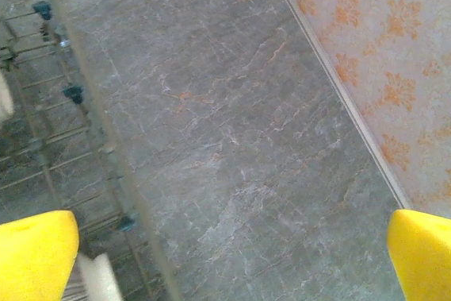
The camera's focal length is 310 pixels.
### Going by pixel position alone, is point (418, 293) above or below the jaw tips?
below

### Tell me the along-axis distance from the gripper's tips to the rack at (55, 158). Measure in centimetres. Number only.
19.3

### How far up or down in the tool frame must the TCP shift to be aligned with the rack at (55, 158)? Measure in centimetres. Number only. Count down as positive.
11.2

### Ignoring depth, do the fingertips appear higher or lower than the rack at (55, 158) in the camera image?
lower

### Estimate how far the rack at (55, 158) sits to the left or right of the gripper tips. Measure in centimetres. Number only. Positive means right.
-18.2

